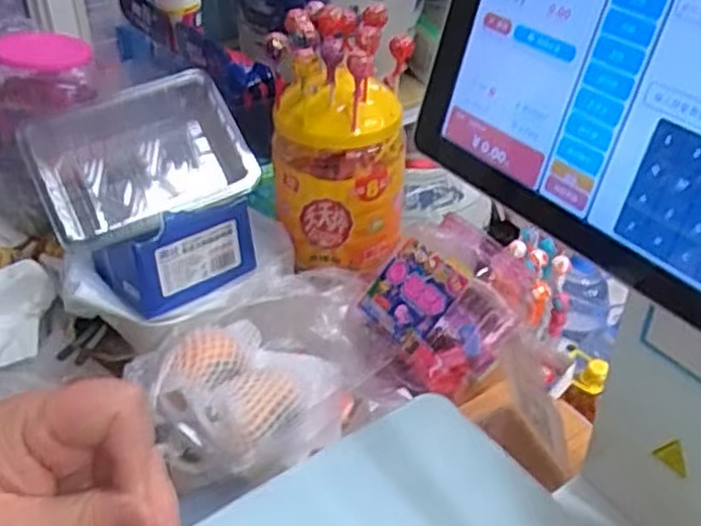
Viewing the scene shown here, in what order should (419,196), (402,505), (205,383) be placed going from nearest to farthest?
(402,505) < (205,383) < (419,196)

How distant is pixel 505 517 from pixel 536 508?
2.9 centimetres

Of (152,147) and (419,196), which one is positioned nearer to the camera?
(152,147)

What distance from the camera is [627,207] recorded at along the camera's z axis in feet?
1.23

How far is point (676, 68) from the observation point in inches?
13.62

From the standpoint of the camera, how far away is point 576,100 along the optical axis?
38.8 centimetres

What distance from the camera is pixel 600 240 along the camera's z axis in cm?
40.0

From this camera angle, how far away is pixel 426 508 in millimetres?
544

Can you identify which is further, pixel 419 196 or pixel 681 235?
pixel 419 196

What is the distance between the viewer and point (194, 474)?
66.4 centimetres

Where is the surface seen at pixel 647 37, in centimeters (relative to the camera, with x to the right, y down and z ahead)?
(14.5, -11.0, 35.9)

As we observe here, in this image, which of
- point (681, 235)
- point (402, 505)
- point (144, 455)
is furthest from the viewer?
point (402, 505)

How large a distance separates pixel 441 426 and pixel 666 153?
1.020 feet

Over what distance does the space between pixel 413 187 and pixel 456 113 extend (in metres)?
1.12

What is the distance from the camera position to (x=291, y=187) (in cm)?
77.8

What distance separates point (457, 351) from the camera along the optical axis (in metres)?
0.79

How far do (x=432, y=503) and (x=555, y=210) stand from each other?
9.67 inches

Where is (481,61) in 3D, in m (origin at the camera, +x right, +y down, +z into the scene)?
(0.079, -0.120, 0.442)

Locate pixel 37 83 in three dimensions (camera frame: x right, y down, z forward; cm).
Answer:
(-38.4, -22.1, 91.2)

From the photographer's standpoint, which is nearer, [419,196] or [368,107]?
[368,107]

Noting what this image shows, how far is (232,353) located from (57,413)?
0.39 meters

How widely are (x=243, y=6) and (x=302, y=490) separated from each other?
0.99 metres

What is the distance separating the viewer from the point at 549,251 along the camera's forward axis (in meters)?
1.73
